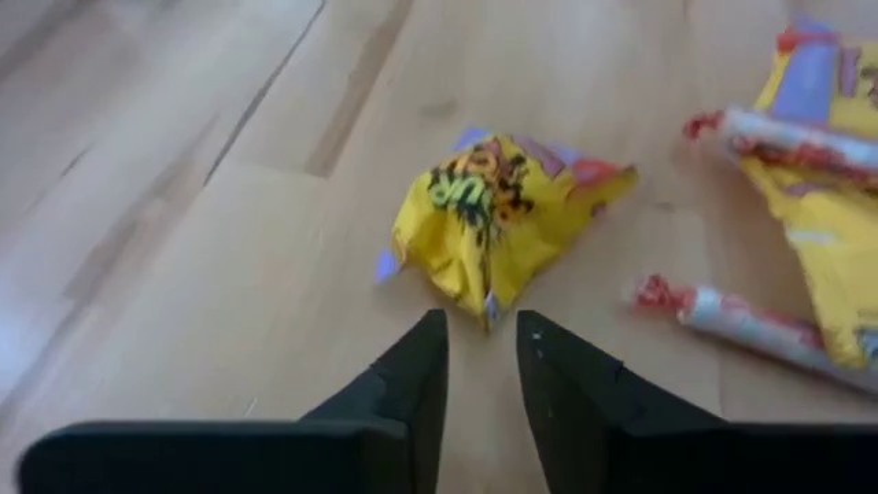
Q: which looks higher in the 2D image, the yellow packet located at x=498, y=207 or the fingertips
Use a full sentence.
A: In the 2D image, the yellow packet located at x=498, y=207 appears higher than the fingertips.
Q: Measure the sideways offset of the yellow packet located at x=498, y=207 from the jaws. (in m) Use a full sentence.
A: Laterally, the yellow packet located at x=498, y=207 lies away from the gripper tips by 0.005 m to the right.
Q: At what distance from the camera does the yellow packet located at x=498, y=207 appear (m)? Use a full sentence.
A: The z-distance from the camera to the yellow packet located at x=498, y=207 is 0.124 m.
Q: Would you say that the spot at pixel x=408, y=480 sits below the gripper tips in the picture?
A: Yes.
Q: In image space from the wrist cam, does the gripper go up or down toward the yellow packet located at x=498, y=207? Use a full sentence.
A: To face the yellow packet located at x=498, y=207 head-on, the arm should shift in its camera frame up.
